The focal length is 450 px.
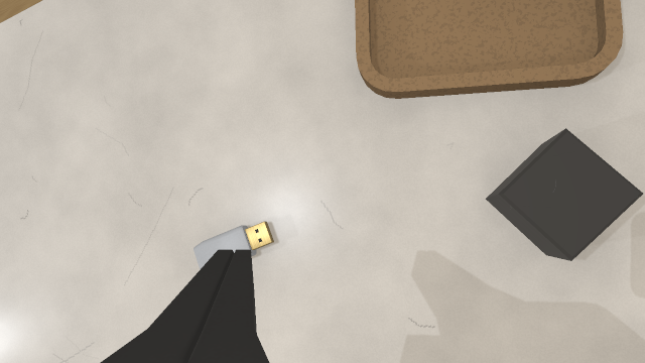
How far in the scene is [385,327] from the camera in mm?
228

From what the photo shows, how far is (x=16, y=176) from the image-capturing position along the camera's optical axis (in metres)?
0.283

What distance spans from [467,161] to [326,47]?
0.324 feet

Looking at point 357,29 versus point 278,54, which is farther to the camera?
point 278,54

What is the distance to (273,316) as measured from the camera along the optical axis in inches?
9.47

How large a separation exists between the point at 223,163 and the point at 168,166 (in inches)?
1.34

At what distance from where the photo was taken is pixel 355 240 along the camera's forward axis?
236 millimetres

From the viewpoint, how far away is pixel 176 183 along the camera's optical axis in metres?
0.260

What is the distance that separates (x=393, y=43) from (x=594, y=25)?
9.7 centimetres

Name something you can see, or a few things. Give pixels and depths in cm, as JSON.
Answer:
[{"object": "USB stick", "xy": [234, 241], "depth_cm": 23.9}, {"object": "cube", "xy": [563, 196], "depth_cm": 18.2}]

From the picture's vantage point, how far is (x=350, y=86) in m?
0.244

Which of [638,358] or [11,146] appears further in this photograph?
[11,146]

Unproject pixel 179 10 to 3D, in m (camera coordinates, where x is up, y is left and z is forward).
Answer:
(0.103, 0.086, 0.270)

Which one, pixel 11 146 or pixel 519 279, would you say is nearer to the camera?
pixel 519 279

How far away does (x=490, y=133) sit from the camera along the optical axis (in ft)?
0.744

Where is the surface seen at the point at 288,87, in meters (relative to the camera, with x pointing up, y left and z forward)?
(0.053, 0.019, 0.251)

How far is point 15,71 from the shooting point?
29.1 cm

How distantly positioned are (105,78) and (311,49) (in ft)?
0.431
